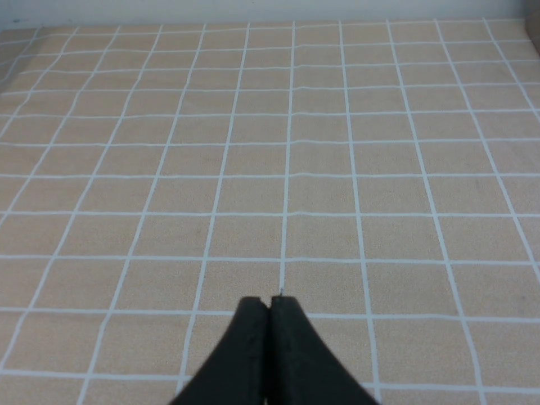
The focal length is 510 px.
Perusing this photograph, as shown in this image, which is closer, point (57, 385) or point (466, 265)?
point (57, 385)

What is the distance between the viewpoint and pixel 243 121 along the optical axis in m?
0.40

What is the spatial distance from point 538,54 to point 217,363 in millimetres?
477

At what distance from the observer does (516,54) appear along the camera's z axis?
464 mm

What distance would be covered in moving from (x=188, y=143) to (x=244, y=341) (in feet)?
1.01

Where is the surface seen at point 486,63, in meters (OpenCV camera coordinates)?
(0.190, -0.122, 0.454)

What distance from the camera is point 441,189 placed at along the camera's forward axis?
0.34m

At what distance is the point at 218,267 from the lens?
296mm

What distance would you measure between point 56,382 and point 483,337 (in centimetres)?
21.2

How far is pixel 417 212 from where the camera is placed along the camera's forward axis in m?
0.32

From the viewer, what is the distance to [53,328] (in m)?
0.27

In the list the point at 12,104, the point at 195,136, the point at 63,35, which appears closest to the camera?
the point at 195,136

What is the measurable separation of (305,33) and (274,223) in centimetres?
26.3

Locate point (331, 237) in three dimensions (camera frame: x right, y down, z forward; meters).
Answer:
(0.038, 0.021, 0.310)

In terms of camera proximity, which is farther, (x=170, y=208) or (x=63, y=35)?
(x=63, y=35)

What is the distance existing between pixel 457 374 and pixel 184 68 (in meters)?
0.35

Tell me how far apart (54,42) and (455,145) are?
40.3 centimetres

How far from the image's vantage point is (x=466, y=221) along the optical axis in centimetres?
31.6

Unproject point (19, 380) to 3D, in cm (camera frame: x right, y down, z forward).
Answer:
(-12.3, 8.7, 24.7)

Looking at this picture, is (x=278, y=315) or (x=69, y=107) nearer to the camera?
(x=278, y=315)

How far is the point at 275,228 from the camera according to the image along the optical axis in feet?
1.04

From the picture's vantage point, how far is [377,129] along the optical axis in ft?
1.28

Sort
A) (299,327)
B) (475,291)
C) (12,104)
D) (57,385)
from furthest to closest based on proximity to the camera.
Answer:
(12,104), (475,291), (57,385), (299,327)
